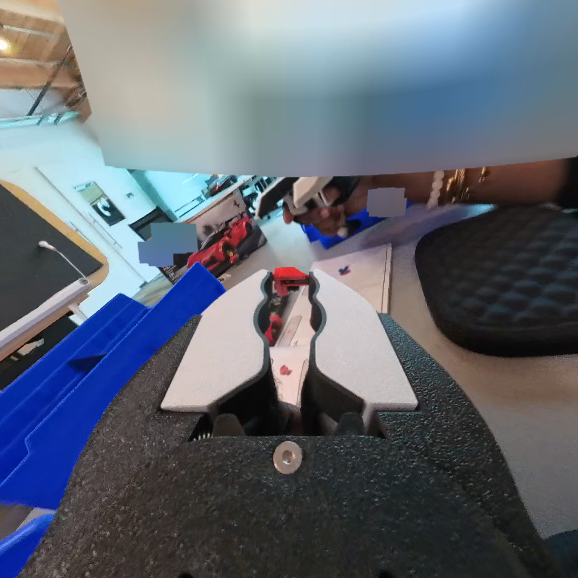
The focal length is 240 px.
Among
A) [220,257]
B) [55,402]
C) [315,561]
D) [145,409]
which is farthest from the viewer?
[220,257]

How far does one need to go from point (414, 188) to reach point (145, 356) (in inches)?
14.65

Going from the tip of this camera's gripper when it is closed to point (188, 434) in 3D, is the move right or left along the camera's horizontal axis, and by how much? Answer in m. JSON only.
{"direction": "left", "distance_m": 0.024}

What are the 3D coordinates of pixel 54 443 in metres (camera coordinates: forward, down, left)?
(0.191, 0.122, 0.185)

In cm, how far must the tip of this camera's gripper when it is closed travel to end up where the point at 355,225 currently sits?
25.5

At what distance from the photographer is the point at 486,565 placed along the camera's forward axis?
0.122 ft

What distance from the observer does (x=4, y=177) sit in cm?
341.5

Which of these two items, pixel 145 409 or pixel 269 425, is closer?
pixel 145 409

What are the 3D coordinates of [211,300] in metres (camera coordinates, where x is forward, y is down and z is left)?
(0.379, 0.019, 0.121)

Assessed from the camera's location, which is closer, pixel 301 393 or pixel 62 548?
pixel 62 548

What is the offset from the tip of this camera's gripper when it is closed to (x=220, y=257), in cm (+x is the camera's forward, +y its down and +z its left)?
(47.4, -7.1, 17.3)

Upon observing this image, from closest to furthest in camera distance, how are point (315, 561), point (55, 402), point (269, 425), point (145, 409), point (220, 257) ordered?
point (315, 561) < point (145, 409) < point (269, 425) < point (55, 402) < point (220, 257)

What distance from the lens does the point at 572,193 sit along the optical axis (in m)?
0.23

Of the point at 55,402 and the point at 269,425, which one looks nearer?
the point at 269,425

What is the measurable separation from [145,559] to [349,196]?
0.934ft

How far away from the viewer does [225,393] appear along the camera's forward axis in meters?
0.07

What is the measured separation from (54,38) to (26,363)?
4.77 m

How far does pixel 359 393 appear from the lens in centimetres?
6.6

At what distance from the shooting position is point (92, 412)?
21.7 cm

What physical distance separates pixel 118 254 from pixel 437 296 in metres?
5.39

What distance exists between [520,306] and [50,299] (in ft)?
1.89

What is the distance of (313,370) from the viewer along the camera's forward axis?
7.3 centimetres

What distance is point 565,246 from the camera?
18.6 cm

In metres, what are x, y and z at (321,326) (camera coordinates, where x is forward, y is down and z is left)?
(0.090, 0.014, -0.012)

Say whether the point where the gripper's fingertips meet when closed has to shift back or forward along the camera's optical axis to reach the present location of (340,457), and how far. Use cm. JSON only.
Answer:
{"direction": "back", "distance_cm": 9.4}

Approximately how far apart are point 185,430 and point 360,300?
0.08 meters

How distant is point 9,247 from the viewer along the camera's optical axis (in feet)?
1.25
